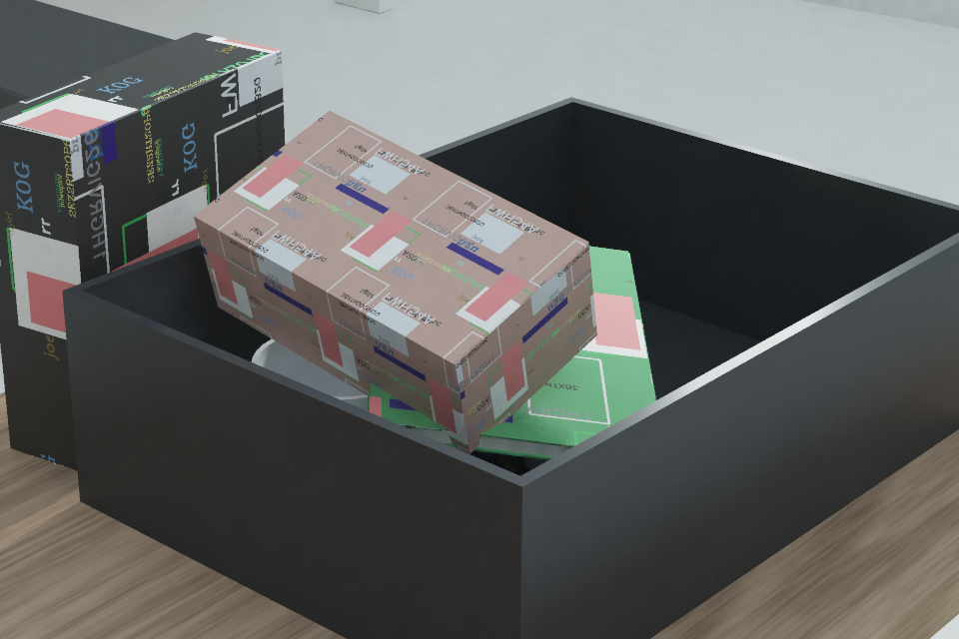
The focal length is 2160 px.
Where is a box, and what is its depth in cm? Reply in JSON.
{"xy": [400, 276], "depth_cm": 101.3}
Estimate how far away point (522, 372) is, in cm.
101.9
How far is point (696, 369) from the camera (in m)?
1.260
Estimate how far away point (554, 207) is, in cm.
135.3
